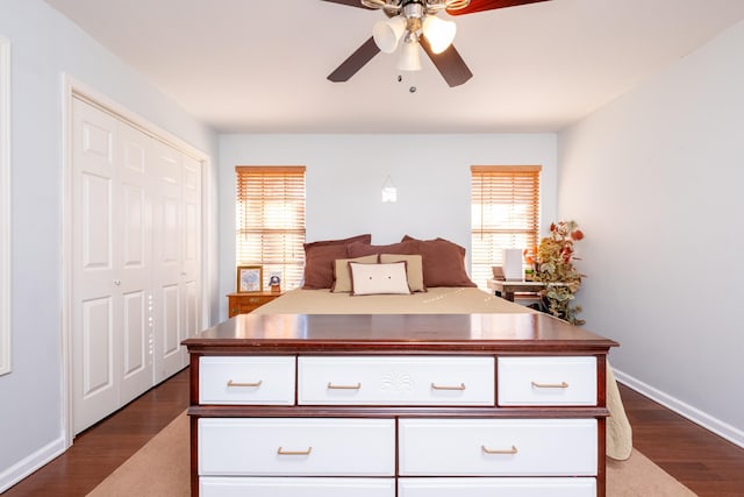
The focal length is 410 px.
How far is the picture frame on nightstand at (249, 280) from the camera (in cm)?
438.7
